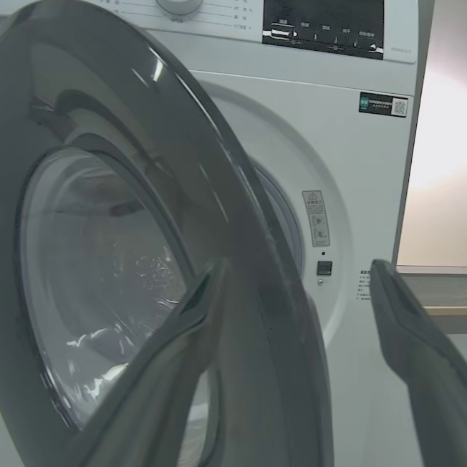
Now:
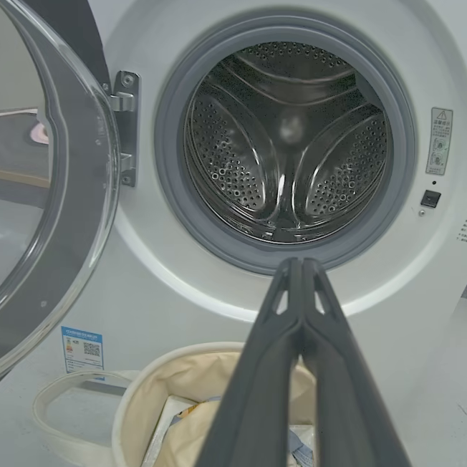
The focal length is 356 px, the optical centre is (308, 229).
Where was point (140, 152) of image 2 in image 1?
[30, 283]
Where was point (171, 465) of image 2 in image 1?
out of view
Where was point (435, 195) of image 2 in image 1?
[328, 264]
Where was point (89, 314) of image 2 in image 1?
[5, 459]
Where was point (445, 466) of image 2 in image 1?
out of view
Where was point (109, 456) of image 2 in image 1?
out of view
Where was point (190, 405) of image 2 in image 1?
out of view
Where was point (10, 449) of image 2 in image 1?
out of view
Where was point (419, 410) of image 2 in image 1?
out of view
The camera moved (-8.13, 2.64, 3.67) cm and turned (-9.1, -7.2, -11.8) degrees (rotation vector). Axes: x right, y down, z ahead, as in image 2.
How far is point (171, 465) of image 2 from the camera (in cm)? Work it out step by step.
In image 1: out of view, so can't triangulate
Estimated depth ≈ 42.5 cm
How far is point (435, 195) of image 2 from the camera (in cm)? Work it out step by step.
In image 1: (328, 264)
Lens distortion: small
Corrected for the turn = (328, 264) rotated by (9.1, 7.2, 11.8) degrees = (371, 216)
Shift in x = 371 − 435 = -64 px
Pixels from centre = 371 − 308 = 63 px
Depth = (focal length × move right − pixels from centre × move ahead) / shift = (356 × (-8.13) − 63 × 3.67) / (-64) = (-2894.28 − 231.21) / (-64) = -3125.49 / (-64) = 48.8 cm
